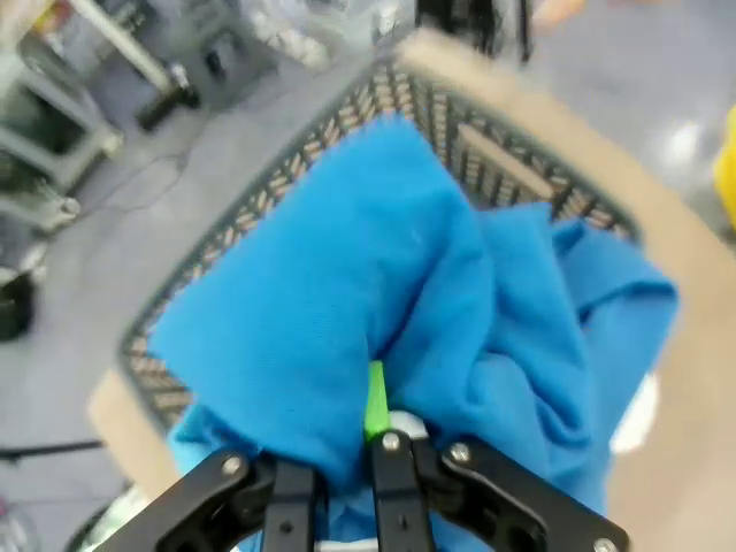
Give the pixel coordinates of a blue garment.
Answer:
[380, 265]

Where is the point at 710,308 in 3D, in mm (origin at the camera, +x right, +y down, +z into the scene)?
(314, 19, 292)

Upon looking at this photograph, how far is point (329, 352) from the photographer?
10.8cm

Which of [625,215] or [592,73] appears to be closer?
[625,215]

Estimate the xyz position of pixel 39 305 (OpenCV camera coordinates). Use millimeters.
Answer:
(-1616, 85, 1617)

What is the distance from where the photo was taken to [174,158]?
1.575m

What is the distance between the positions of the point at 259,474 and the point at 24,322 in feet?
7.610

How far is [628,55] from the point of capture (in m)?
1.263

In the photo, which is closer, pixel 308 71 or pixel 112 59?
pixel 308 71

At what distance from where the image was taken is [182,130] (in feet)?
5.256

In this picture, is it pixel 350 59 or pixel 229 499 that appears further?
pixel 350 59

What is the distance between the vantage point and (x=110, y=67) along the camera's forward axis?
6.186ft

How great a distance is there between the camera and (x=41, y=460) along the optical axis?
56.63 inches

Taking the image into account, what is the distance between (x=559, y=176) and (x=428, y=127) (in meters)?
0.121

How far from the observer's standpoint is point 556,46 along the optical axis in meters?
1.331

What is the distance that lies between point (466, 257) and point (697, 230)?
13.42 inches

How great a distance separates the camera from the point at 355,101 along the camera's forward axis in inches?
10.98

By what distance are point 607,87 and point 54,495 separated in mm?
2920
